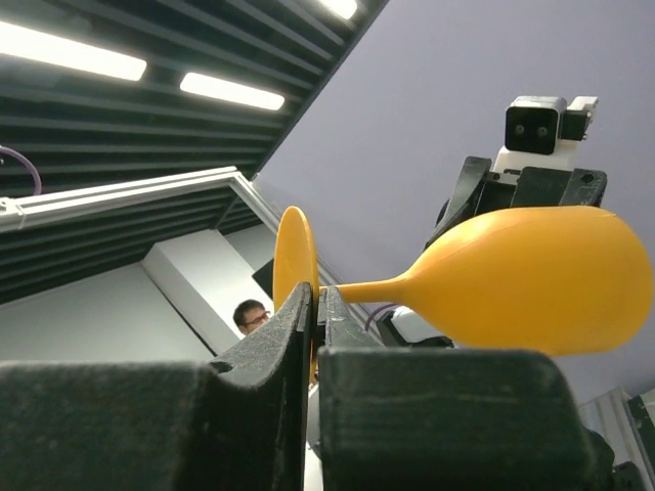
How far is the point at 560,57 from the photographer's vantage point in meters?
0.69

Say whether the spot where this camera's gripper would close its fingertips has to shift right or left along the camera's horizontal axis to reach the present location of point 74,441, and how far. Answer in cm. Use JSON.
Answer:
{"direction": "left", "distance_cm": 1.6}

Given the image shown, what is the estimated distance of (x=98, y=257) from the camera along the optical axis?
3.10 meters

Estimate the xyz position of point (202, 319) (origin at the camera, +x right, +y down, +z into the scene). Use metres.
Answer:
(-1.108, 0.641, 3.342)

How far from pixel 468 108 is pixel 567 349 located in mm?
696

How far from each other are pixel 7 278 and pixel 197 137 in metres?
1.54

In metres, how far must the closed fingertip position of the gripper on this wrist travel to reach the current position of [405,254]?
0.76

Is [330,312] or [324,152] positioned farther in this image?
[324,152]

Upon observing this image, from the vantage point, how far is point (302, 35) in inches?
112.83

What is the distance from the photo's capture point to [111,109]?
2115mm

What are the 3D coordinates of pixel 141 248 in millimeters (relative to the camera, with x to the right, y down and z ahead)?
(-1661, 47, 3438)

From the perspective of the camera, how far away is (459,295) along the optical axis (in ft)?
0.55

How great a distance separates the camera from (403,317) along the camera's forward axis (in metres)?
0.59

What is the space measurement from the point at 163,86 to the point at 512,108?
2281mm

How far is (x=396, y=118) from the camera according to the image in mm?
830

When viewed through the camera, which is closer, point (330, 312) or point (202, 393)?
point (202, 393)

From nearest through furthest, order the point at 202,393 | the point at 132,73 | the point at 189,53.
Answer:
the point at 202,393, the point at 132,73, the point at 189,53

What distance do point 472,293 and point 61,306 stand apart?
11.417 ft

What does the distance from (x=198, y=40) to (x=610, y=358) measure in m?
2.26

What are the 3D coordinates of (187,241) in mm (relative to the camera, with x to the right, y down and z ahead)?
(-1306, -6, 3559)

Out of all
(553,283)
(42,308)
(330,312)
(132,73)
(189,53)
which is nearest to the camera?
(330,312)

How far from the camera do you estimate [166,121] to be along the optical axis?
98.53 inches

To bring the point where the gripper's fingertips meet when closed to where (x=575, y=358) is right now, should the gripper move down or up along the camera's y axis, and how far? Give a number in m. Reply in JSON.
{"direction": "down", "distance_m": 0.216}

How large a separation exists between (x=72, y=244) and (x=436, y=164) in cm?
278.3

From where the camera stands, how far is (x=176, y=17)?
76.10 inches

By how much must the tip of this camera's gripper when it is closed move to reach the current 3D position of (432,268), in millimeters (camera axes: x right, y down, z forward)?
(45, -6, 23)

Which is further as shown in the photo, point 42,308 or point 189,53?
point 42,308
